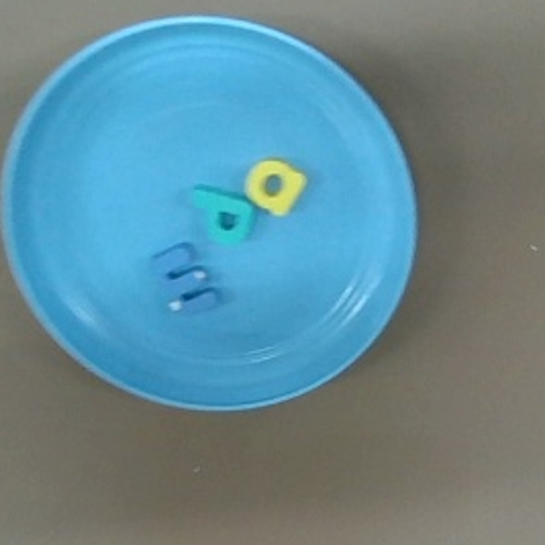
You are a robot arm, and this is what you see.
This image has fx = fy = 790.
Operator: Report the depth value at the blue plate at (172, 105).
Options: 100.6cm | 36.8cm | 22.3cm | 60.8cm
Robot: 36.8cm
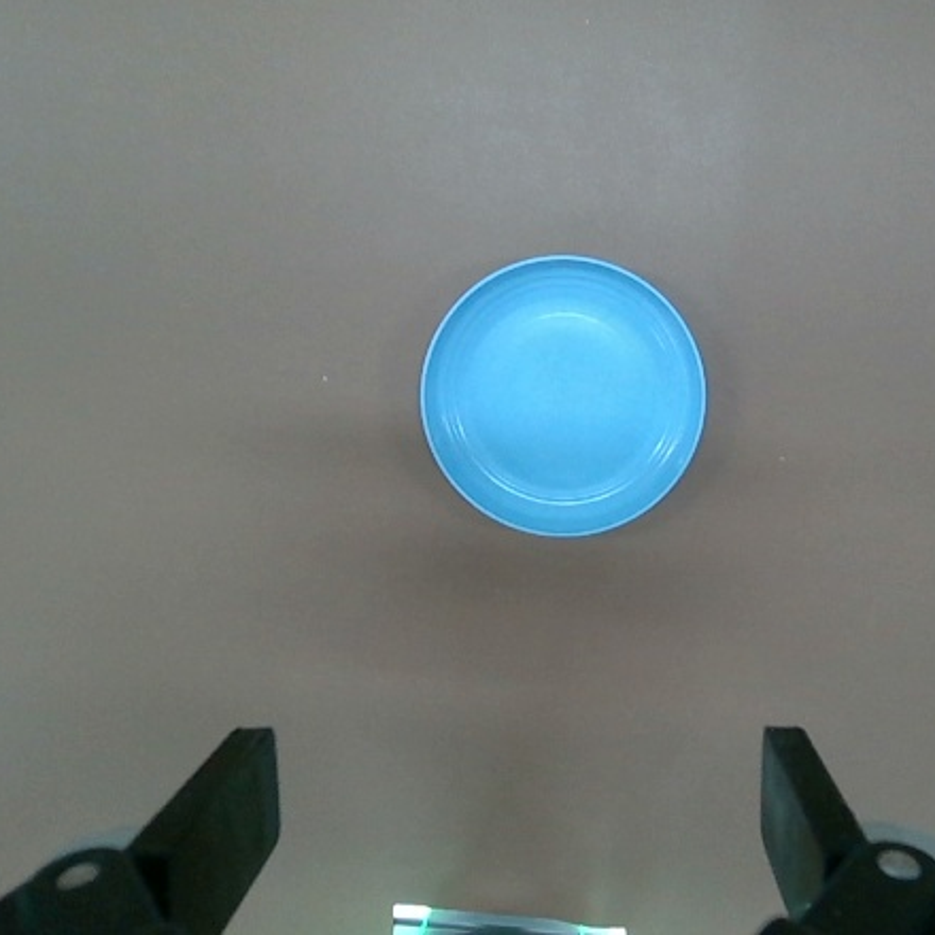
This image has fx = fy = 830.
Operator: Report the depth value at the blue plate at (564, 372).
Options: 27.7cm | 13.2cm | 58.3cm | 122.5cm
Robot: 58.3cm
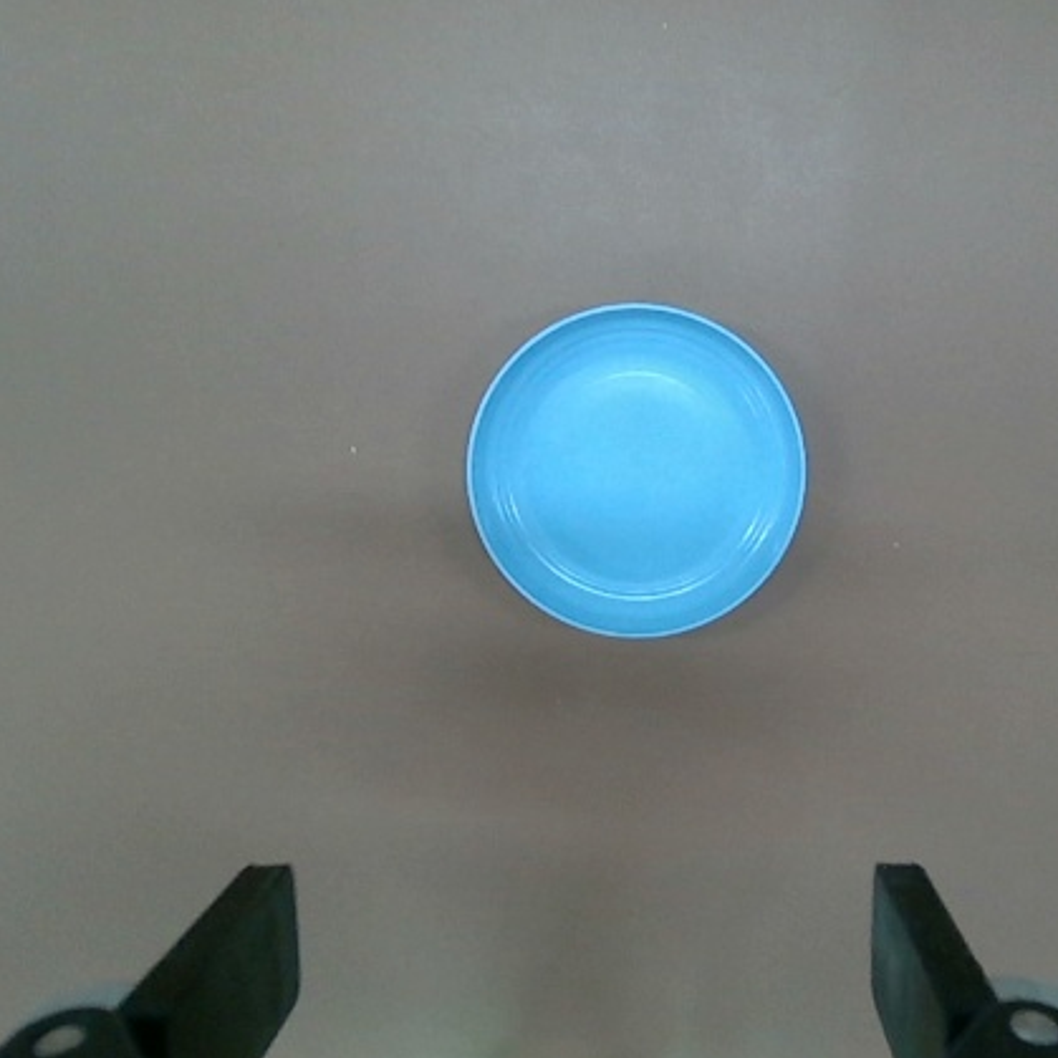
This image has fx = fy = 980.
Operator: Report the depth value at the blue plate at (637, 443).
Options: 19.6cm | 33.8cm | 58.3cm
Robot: 58.3cm
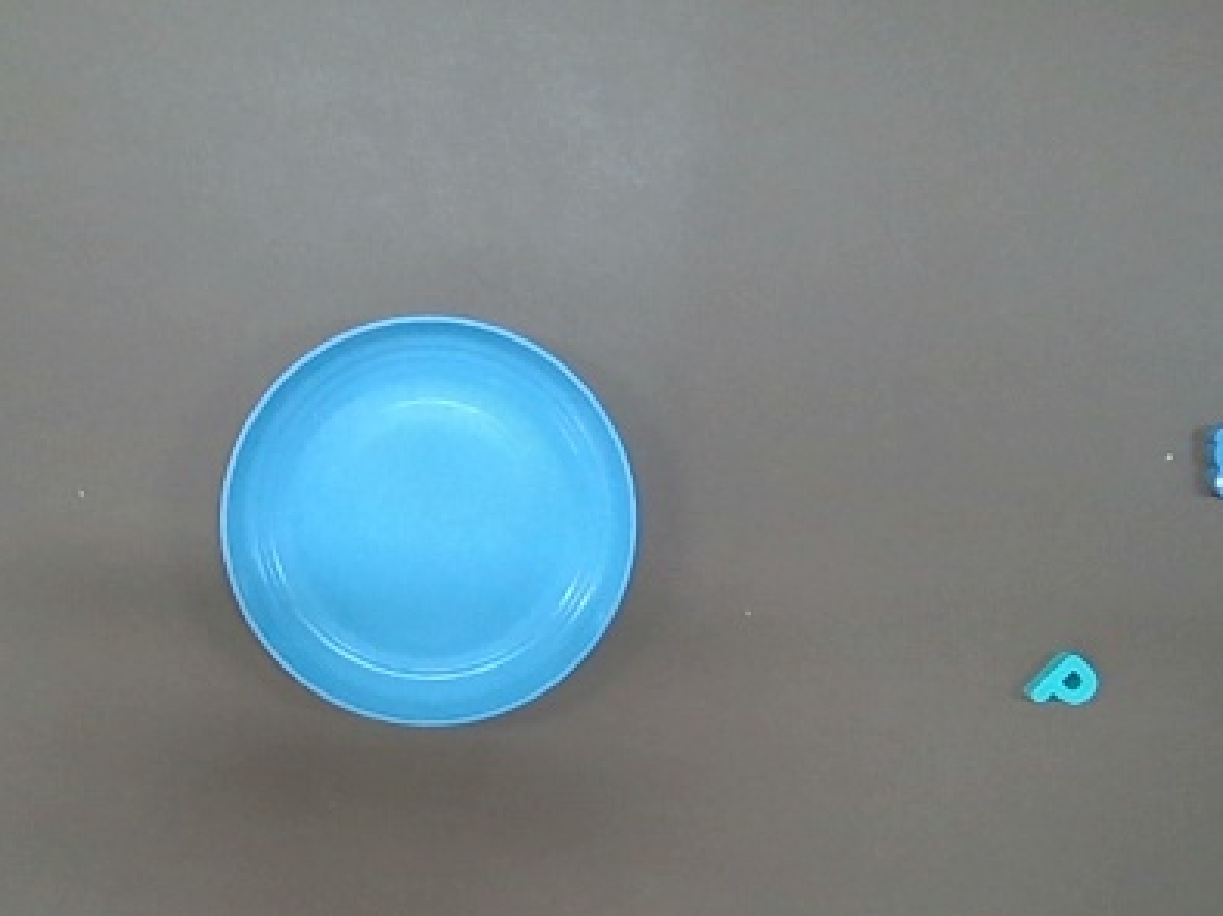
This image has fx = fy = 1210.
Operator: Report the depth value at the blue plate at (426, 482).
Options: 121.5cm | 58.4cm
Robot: 58.4cm
